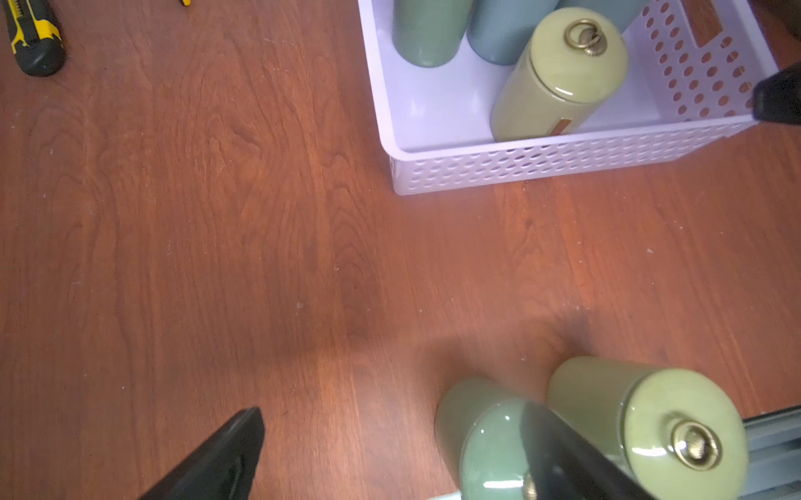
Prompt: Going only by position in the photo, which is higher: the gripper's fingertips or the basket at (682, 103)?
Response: the basket at (682, 103)

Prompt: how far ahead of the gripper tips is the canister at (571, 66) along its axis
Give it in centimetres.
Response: 18.6

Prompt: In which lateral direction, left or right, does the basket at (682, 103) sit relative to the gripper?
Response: right

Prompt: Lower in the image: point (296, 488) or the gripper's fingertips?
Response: point (296, 488)

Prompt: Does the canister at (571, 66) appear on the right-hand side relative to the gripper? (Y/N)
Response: Y

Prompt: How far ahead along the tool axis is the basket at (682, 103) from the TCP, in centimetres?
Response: 26.8

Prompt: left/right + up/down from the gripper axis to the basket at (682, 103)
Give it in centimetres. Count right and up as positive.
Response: [30.3, 8.9]

